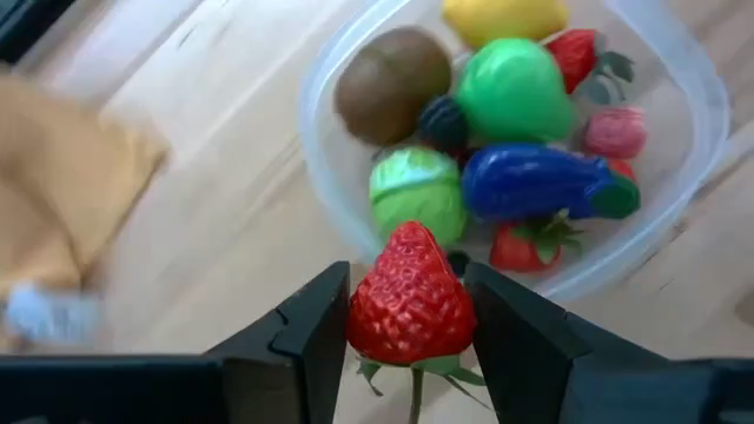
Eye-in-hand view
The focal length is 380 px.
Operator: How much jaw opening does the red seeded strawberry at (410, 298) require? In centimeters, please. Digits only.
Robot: 3.0
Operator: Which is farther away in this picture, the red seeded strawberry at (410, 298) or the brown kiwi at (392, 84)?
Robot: brown kiwi
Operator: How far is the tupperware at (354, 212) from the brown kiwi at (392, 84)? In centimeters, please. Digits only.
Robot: 8.3
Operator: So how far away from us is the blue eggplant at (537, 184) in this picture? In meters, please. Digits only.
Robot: 0.170
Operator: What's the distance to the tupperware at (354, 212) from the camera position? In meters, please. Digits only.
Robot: 0.238
